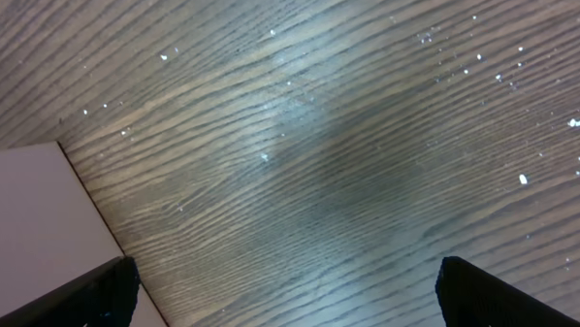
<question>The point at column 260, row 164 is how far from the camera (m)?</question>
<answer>0.224 meters from the camera.</answer>
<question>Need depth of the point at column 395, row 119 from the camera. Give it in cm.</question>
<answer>I'd estimate 20.7 centimeters.</answer>
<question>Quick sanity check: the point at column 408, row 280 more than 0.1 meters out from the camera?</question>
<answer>Yes.</answer>
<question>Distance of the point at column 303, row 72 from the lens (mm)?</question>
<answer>It's roughly 208 millimeters from the lens.</answer>
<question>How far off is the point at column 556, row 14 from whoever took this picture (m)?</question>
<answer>The depth is 0.184 meters.</answer>
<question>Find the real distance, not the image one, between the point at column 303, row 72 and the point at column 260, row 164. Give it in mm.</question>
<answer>Somewhere around 70 millimeters.</answer>
